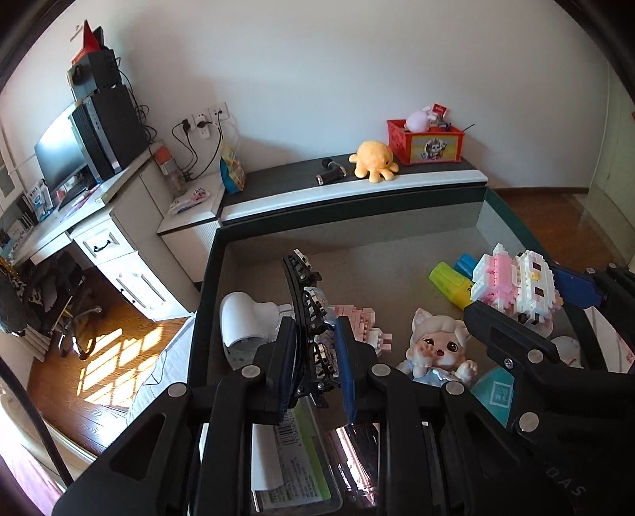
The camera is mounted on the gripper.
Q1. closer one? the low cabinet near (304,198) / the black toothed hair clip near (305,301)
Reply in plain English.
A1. Between the black toothed hair clip near (305,301) and the low cabinet near (304,198), the nearer to the camera turns out to be the black toothed hair clip.

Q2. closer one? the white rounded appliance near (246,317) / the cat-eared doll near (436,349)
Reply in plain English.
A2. Between the cat-eared doll near (436,349) and the white rounded appliance near (246,317), the nearer to the camera turns out to be the cat-eared doll.

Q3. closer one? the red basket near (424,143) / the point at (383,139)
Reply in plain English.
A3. Between the point at (383,139) and the red basket near (424,143), the nearer to the camera turns out to be the red basket near (424,143).

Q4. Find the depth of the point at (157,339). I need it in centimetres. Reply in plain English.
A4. The distance between the lens and the point at (157,339) is 102.1 cm.

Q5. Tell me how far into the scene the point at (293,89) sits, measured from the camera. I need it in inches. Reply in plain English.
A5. The point at (293,89) sits 34.5 in from the camera.

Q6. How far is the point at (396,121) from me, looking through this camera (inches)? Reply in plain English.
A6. Relative to the camera, the point at (396,121) sits at a depth of 39.0 in.

